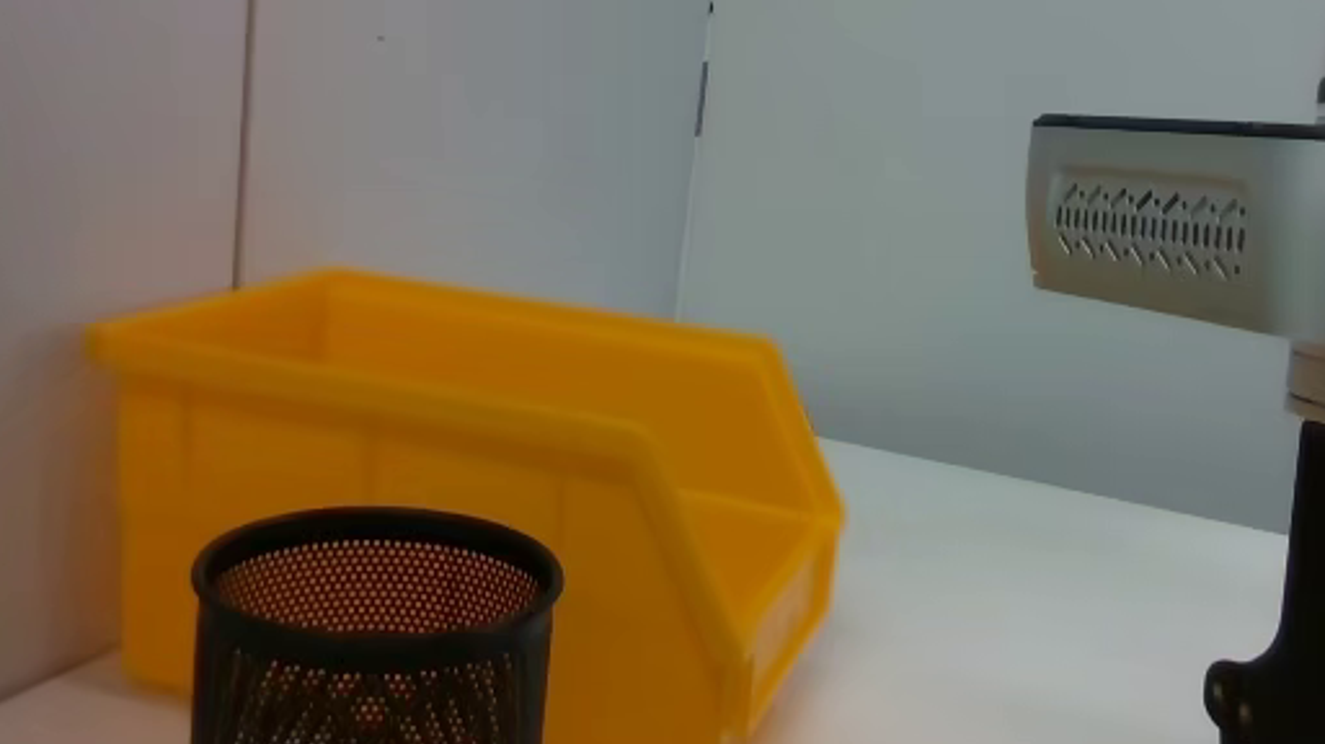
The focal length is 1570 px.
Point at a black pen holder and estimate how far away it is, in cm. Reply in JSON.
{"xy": [375, 698], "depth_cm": 32.8}
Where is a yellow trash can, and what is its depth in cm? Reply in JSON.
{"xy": [528, 489], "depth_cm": 45.1}
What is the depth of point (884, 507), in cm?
77.7
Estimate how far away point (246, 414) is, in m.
0.474
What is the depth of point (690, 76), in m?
0.924
